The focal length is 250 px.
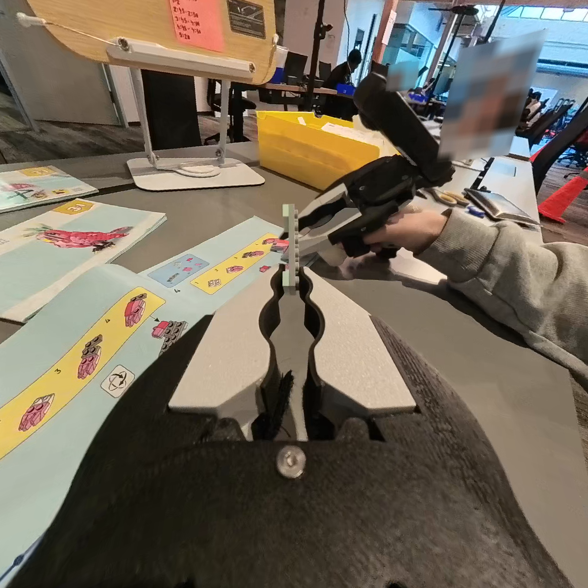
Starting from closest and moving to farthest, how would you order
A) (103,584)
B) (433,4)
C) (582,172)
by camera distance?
(103,584) < (582,172) < (433,4)

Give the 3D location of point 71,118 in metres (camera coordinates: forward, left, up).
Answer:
(3.027, 2.730, 2.147)

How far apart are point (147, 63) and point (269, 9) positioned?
24.8cm

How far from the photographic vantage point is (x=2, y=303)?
193 mm

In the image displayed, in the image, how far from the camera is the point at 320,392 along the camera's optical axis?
70mm

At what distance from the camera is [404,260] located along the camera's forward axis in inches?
13.58

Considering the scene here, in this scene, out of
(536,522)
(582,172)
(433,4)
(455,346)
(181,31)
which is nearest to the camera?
(536,522)

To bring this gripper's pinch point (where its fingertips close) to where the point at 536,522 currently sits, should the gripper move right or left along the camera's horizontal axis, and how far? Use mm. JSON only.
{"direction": "right", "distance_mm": 140}

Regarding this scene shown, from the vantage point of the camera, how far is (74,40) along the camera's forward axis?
0.935 feet

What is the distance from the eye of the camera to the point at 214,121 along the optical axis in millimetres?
4092

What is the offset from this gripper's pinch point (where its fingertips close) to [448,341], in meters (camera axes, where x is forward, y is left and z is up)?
(0.088, -0.150, -0.062)

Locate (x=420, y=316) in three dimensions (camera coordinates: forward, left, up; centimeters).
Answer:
(26.1, -13.5, -2.4)

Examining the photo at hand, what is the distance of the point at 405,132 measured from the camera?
0.681 feet

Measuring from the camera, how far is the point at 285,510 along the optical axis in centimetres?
4.4

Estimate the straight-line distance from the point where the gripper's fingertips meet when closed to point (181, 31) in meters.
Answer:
0.437

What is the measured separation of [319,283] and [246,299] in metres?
0.034

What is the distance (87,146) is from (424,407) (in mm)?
3640

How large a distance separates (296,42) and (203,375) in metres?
6.998

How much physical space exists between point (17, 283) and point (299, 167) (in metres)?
0.459

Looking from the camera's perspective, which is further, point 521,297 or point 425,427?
point 521,297

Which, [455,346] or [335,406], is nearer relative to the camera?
[335,406]

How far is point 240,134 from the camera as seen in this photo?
244.3cm

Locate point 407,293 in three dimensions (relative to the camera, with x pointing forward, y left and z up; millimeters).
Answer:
(289, -133, 0)

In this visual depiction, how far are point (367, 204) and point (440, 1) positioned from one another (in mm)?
7464

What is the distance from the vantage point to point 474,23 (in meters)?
4.392

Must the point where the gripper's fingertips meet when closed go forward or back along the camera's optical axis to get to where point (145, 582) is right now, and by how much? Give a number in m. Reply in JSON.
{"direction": "back", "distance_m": 0.115}

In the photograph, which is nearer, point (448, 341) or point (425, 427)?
point (425, 427)
